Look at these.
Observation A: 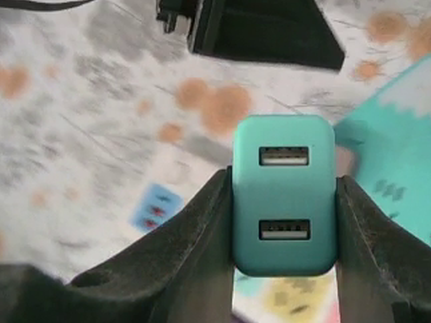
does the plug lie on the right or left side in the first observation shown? Right.
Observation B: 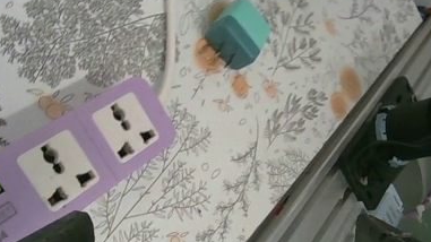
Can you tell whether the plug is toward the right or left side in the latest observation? Left.
